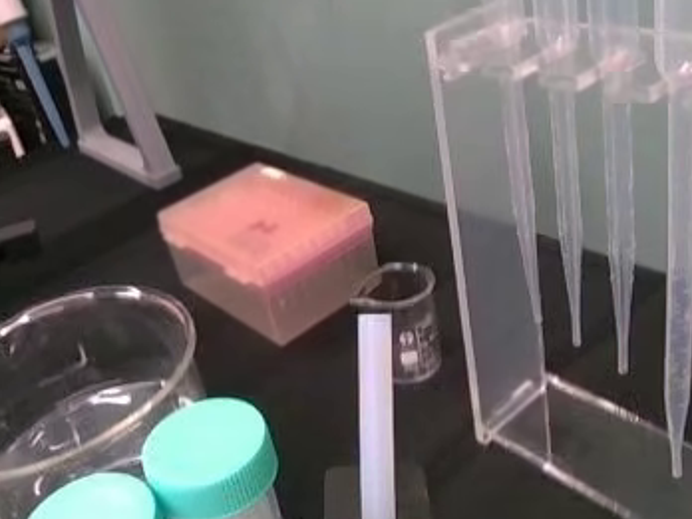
Is the spot at (66,223) nearer than 100 cm to the camera or not?
A. No B. Yes
B.
the spot at (388,297) or the spot at (50,247) nearer to camera
A. the spot at (50,247) B. the spot at (388,297)
B.
Please tell me the depth of the spot at (114,82) as seen from the camera.
A. 38 cm B. 107 cm C. 178 cm D. 64 cm
D.
camera-to-spot at (422,62) minus camera-to-spot at (273,514)?
A. 66 cm B. 108 cm
A.
Work out how far the spot at (70,444) is from the camera's viewpoint.
A. 27 cm B. 78 cm C. 46 cm
A.
How far do you reckon the spot at (114,82) is from the spot at (273,514)?
A. 105 cm B. 462 cm C. 220 cm D. 50 cm
D.
